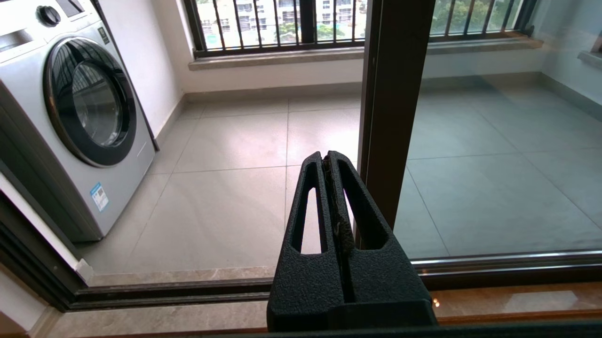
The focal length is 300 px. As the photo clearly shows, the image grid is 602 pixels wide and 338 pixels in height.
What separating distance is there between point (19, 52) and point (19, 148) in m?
0.280

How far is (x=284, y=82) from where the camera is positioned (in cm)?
187.0

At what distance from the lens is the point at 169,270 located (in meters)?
1.087

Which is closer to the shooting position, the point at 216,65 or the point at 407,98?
the point at 407,98

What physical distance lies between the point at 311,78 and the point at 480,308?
1.466m

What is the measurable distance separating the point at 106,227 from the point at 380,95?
1.165 metres

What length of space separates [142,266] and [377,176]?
94.2 centimetres

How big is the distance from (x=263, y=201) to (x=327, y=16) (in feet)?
3.855

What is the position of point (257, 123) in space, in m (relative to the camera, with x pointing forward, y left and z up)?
(1.710, 0.263, 0.281)

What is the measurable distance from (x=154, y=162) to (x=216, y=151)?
12.35 inches

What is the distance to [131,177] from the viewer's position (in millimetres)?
1306

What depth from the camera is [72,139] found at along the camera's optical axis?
0.965 metres

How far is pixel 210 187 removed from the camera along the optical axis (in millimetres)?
1371

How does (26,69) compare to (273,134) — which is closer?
(26,69)

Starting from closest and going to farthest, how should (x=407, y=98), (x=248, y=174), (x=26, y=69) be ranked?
1. (x=407, y=98)
2. (x=26, y=69)
3. (x=248, y=174)

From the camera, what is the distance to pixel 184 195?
1.341 metres

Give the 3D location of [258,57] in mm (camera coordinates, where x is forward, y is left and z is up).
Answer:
(1777, 263, 684)

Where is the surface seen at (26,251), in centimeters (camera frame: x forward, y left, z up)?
(82.2, 76.7, -21.5)

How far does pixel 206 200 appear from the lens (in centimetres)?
132.0

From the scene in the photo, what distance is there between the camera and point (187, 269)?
1086 mm

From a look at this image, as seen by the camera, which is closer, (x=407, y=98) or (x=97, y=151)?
(x=407, y=98)

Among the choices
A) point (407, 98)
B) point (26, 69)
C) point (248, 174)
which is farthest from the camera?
point (248, 174)

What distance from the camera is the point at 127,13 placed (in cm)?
132.7
